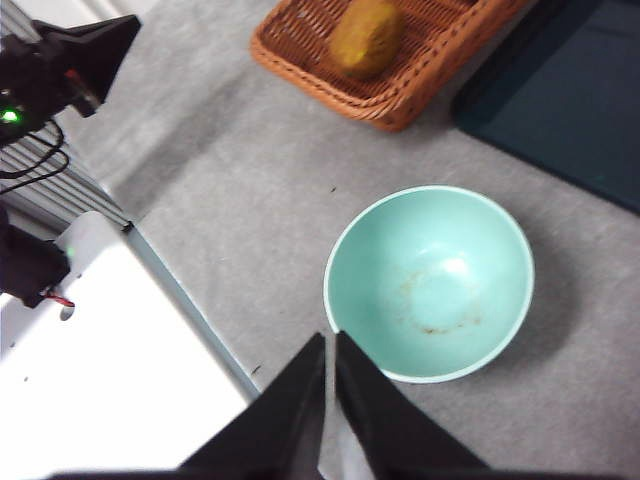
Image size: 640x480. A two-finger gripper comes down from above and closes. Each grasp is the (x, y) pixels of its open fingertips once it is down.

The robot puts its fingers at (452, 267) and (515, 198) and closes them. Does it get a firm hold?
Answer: Yes

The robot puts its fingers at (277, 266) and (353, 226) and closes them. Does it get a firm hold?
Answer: No

